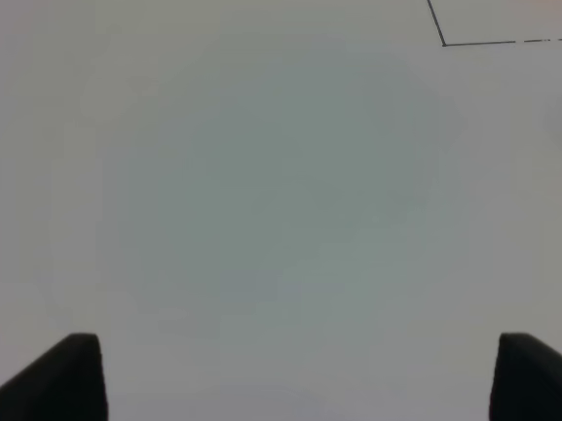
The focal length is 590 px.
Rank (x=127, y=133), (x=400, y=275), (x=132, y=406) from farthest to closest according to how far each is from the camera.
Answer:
1. (x=127, y=133)
2. (x=400, y=275)
3. (x=132, y=406)

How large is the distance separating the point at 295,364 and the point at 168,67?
0.969 feet

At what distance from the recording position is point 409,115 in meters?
0.477

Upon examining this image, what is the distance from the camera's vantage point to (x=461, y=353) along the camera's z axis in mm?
347

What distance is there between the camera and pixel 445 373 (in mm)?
339

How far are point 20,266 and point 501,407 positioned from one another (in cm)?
34.2

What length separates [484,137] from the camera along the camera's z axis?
0.460m

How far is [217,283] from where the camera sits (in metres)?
0.378

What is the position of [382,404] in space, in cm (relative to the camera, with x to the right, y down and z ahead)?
(5.5, 10.6, 32.8)

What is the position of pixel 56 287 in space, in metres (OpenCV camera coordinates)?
(-0.142, 0.048, 0.377)

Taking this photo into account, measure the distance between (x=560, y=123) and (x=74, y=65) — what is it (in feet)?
1.334

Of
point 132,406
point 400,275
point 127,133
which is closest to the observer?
point 132,406

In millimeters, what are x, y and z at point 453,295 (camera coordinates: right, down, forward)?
(107, 53, 371)

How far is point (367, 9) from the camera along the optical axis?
0.572 meters

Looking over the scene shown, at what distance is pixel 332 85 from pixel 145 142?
0.163 m

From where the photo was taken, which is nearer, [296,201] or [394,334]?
[394,334]

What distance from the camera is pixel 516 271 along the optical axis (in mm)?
382

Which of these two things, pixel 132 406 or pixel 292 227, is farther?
pixel 292 227

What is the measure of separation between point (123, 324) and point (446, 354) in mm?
192

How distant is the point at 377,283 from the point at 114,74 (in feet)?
0.968

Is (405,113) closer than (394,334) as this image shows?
No

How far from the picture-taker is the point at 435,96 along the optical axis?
0.491 meters

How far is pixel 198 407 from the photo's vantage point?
1.075 feet
